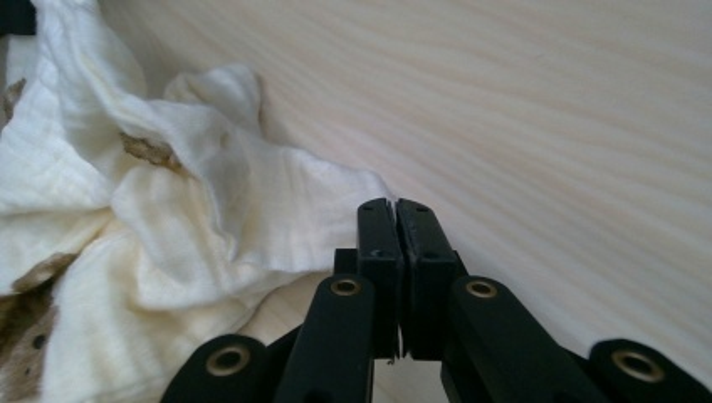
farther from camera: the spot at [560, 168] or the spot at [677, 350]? the spot at [560, 168]
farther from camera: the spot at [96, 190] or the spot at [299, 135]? the spot at [299, 135]
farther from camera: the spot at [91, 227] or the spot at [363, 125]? the spot at [363, 125]
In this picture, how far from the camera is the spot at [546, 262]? 12.9 centimetres
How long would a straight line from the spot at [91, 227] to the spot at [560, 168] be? 17.1 centimetres
